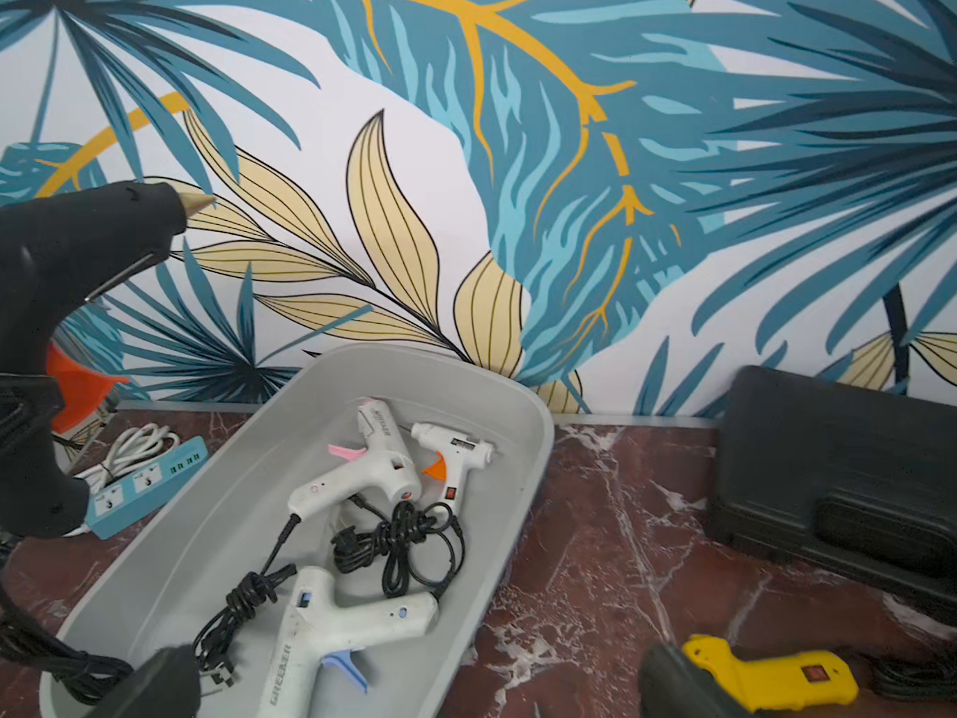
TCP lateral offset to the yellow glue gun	Right: 12 inches
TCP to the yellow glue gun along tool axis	7 inches
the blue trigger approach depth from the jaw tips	8 inches
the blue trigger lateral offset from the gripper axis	Left: 3 inches
